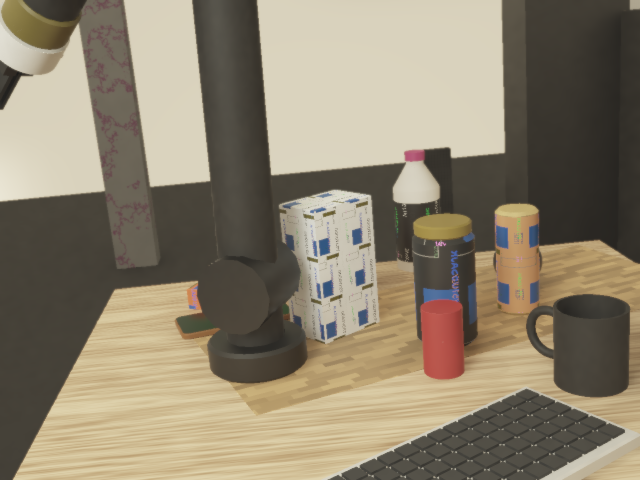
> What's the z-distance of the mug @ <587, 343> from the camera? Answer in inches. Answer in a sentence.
Measured from the camera, the mug @ <587, 343> is 30.9 inches away.
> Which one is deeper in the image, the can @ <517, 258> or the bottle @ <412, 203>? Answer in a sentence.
Between the bottle @ <412, 203> and the can @ <517, 258>, the greater distance from the camera belongs to the bottle.
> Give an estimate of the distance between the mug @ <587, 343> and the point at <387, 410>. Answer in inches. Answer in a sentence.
The Euclidean distance from the mug @ <587, 343> to the point at <387, 410> measures 8.1 inches.
